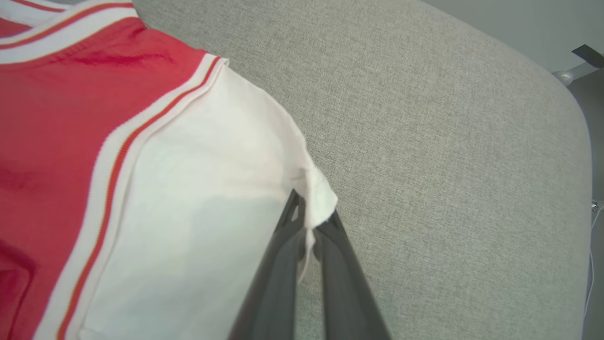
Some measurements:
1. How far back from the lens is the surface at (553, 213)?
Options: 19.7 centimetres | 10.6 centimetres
19.7 centimetres
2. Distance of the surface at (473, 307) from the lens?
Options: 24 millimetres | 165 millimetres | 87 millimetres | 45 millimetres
165 millimetres
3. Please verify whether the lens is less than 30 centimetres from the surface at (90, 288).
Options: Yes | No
Yes
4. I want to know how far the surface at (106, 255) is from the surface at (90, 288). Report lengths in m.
0.018 metres.
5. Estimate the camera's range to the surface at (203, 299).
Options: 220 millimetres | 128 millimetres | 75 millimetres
128 millimetres
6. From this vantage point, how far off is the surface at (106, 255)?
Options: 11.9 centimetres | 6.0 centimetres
11.9 centimetres
